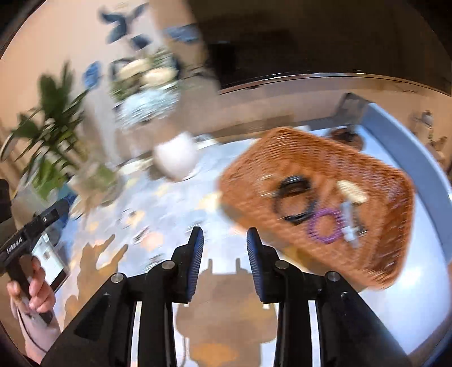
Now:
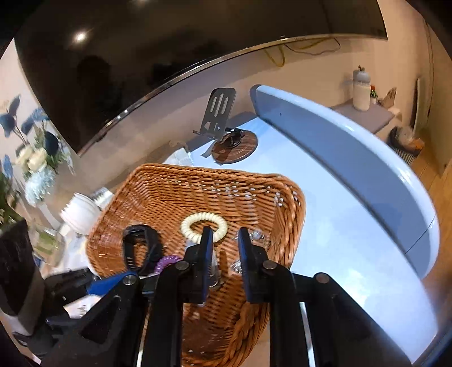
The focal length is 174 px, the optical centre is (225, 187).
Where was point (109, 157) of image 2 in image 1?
[225, 108]
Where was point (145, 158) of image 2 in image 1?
[262, 122]
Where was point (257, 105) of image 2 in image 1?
[363, 115]
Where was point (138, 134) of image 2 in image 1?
[264, 98]
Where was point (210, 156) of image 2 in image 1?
hidden
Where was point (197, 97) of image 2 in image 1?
[321, 89]
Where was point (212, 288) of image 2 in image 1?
[358, 234]
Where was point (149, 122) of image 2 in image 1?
[278, 93]
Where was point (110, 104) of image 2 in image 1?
[280, 64]
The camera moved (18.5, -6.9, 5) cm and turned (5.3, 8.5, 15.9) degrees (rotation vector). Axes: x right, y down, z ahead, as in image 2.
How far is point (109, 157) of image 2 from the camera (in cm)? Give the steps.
Same point in image 1: (225, 108)
Lens distortion: too large to triangulate
Depth by eye ≈ 36.6 cm
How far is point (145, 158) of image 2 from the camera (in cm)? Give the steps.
Same point in image 1: (262, 122)
Lens distortion: too large to triangulate
Depth by eye ≈ 39.5 cm
